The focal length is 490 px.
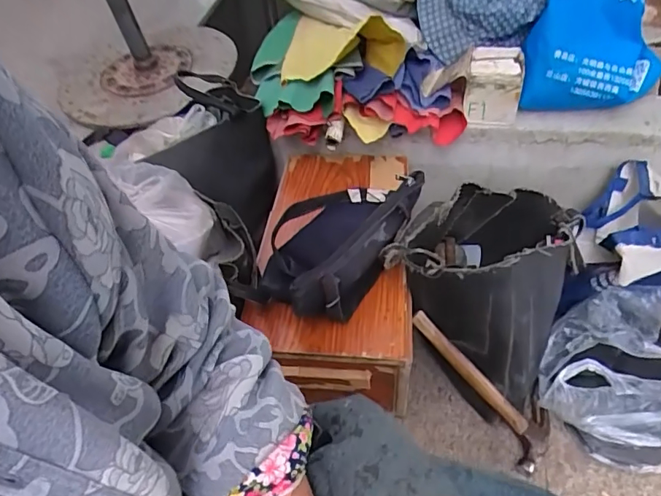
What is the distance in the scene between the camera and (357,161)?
1.09 m

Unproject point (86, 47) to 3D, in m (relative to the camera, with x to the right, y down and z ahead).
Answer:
(-0.656, -0.540, 1.316)

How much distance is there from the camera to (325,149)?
106.2 cm

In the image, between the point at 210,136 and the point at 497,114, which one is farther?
the point at 210,136

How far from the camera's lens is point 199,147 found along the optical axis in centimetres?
117.3

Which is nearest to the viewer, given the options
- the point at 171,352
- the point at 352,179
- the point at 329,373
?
the point at 171,352

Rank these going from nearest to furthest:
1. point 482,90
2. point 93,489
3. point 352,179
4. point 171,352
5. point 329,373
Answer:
point 93,489
point 171,352
point 329,373
point 482,90
point 352,179

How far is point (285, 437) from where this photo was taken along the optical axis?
324mm

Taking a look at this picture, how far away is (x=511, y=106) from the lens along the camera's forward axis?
0.95 m

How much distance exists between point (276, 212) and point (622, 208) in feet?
2.06

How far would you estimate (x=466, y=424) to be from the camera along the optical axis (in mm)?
826

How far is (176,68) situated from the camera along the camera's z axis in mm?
1191

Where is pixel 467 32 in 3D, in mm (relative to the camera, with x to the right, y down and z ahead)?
(308, -486, 1104)

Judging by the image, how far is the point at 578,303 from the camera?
0.85 m

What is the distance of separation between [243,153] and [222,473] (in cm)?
89.5

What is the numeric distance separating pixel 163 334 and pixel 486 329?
54.2 cm

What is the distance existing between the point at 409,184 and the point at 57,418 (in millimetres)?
638

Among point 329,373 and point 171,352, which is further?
point 329,373

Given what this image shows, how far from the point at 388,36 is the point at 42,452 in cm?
116.0

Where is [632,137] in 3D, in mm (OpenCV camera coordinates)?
(546, -199, 884)

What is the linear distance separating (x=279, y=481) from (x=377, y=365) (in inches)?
16.28

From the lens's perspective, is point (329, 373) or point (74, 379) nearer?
point (74, 379)

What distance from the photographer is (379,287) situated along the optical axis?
0.77 meters
